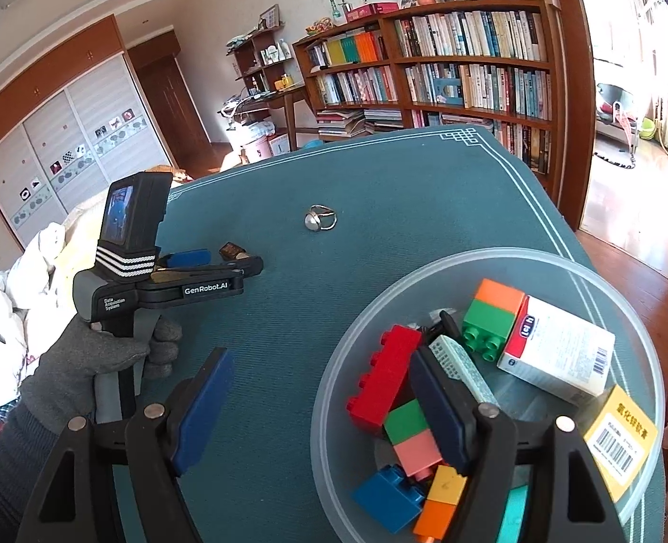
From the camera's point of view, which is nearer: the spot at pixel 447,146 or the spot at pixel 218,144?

spot at pixel 447,146

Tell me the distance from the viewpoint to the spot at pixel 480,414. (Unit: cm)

7.0

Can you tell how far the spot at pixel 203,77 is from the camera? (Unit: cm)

326.1

